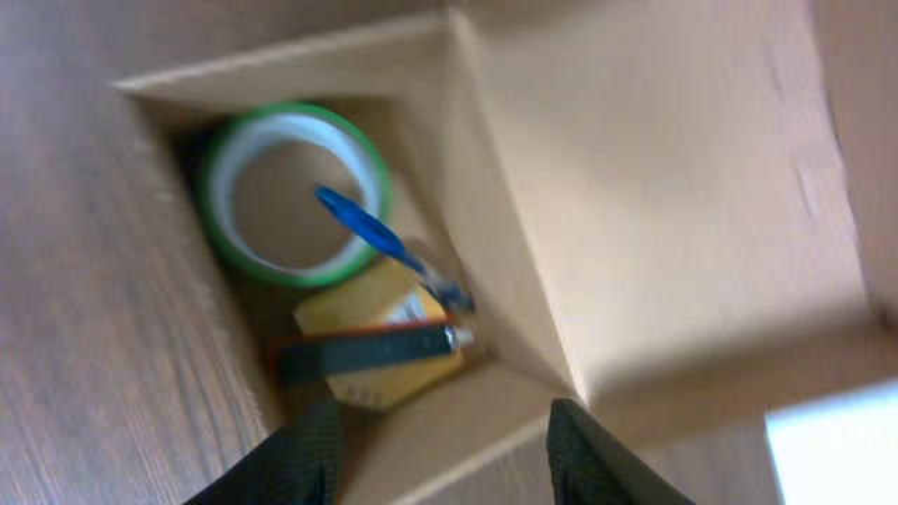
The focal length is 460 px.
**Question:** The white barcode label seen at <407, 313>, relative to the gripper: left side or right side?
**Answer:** left

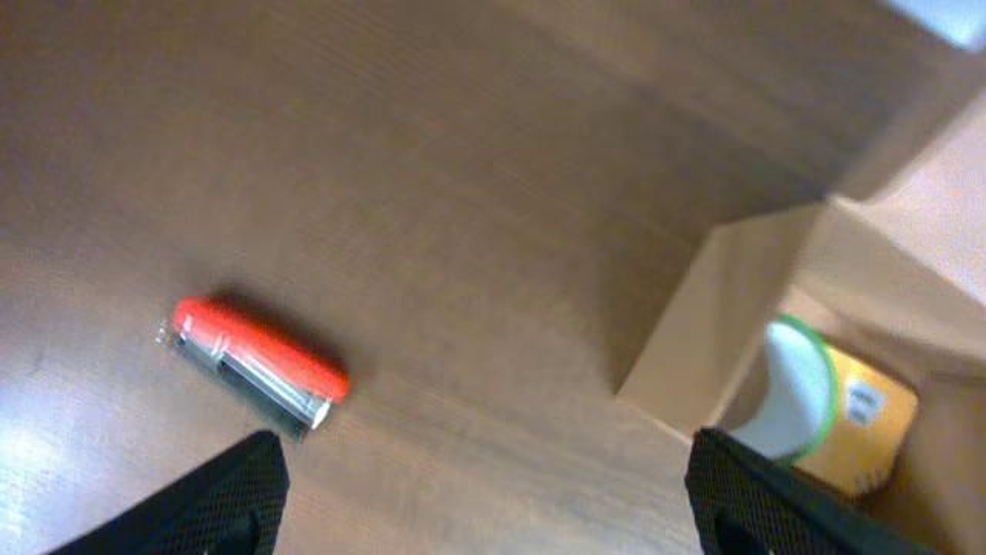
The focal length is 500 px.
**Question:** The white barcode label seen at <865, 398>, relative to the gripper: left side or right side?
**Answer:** right

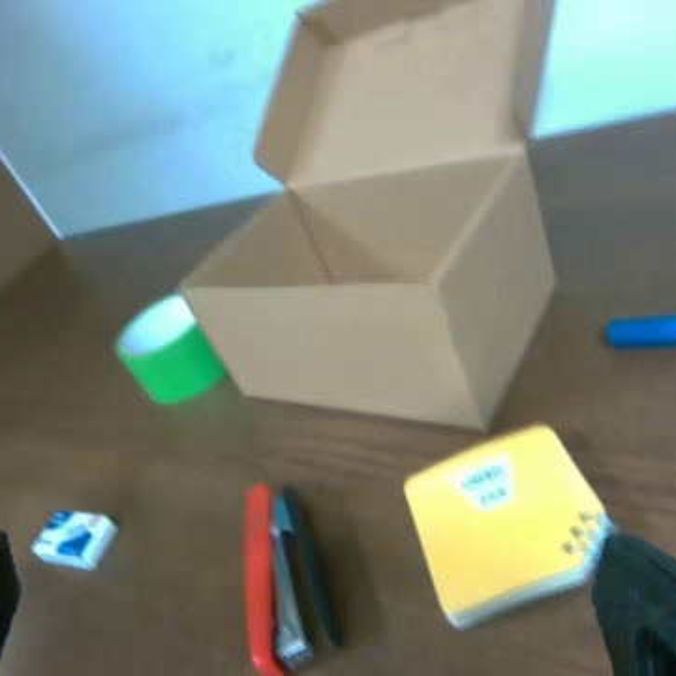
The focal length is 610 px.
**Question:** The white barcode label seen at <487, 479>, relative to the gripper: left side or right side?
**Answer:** right

